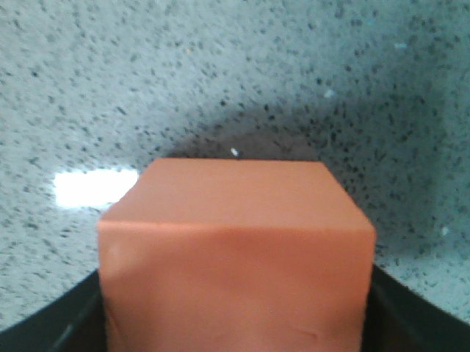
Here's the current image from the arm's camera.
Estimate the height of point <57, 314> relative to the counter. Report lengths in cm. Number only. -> 7.4
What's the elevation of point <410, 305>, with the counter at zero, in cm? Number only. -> 6.8
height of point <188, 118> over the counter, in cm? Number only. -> 0.0
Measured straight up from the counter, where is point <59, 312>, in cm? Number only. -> 7.3
